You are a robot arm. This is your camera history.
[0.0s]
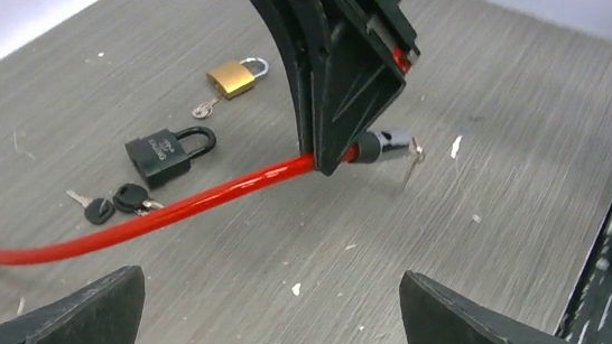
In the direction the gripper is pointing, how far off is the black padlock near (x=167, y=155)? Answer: roughly 252 mm
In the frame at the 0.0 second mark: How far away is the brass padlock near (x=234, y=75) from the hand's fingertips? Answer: roughly 415 mm
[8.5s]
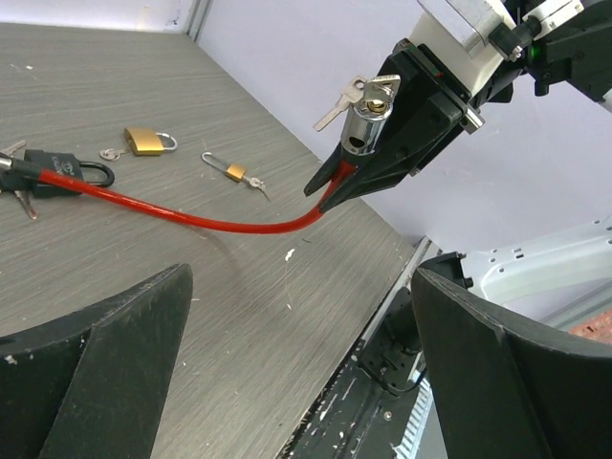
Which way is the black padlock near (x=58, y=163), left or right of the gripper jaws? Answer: left
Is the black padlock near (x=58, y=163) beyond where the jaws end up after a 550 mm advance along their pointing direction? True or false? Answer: false
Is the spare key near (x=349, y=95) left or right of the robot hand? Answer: right
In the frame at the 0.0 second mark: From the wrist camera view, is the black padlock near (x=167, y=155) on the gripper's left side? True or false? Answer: true
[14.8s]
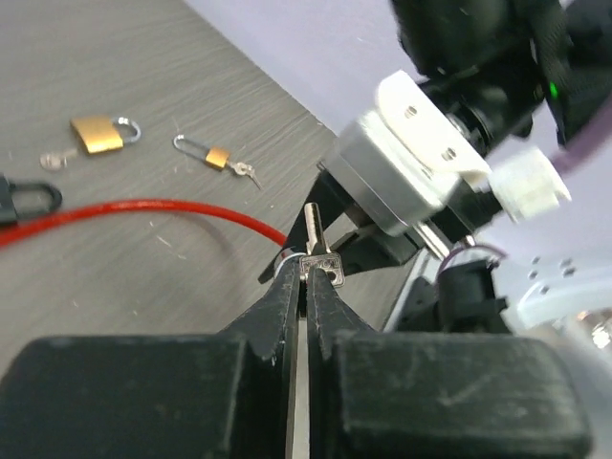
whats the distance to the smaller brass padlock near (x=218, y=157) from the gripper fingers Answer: roughly 383 mm
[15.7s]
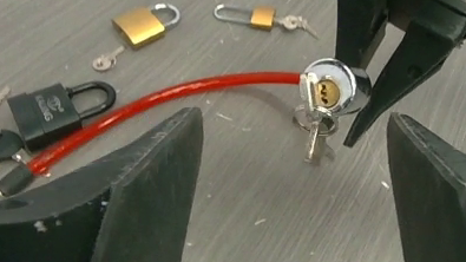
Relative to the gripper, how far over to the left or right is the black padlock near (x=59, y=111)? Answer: 217 mm to the left
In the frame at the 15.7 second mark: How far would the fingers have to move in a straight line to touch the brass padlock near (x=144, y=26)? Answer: roughly 403 mm
